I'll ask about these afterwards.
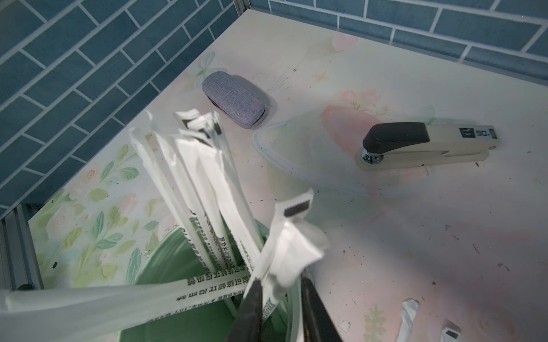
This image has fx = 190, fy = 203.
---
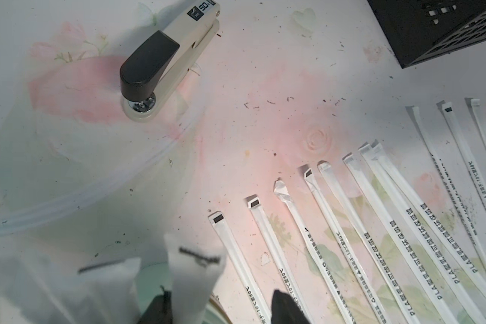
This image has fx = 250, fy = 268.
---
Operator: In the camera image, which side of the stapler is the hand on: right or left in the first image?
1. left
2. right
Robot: 1. left
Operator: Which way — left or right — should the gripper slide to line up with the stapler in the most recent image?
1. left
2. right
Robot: 1. left
